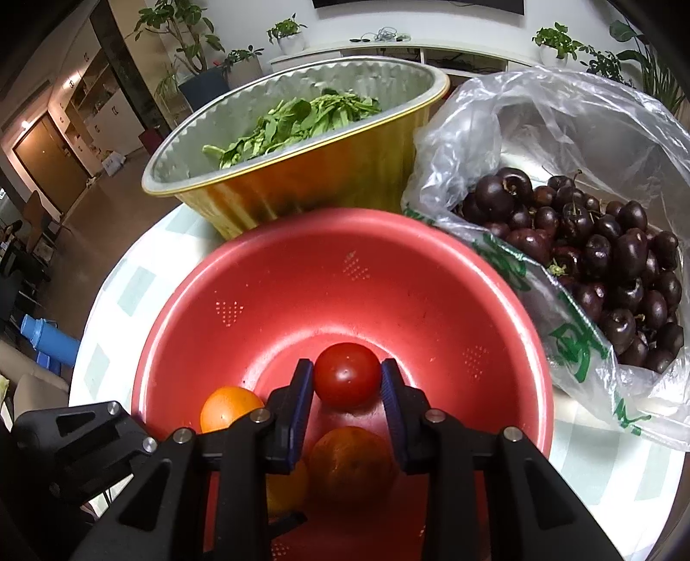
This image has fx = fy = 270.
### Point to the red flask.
This image doesn't seem to have a red flask in it.

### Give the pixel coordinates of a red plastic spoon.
No red plastic spoon in view, so I can't say.

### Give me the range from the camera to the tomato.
12.0 centimetres.

